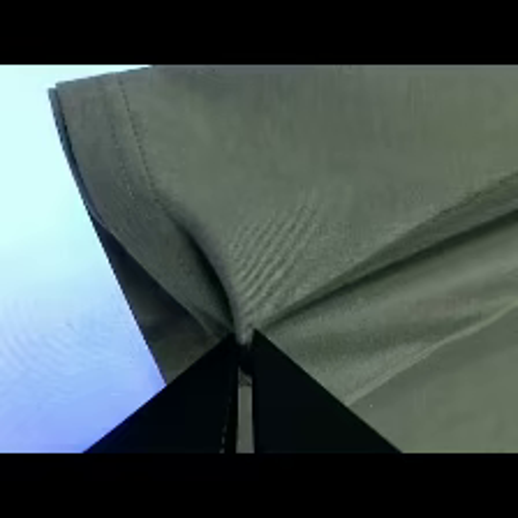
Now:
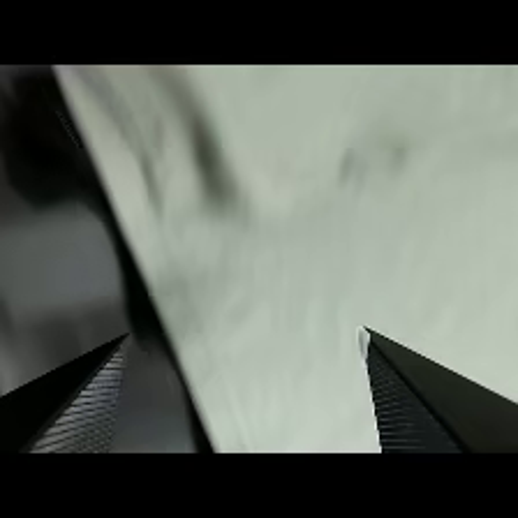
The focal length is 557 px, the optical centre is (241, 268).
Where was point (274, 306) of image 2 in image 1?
out of view
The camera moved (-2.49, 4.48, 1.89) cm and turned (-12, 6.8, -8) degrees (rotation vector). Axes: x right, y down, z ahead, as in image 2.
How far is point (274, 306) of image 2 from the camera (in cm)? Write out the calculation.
In image 1: out of view, so can't triangulate
Estimated depth ~ 26.1 cm
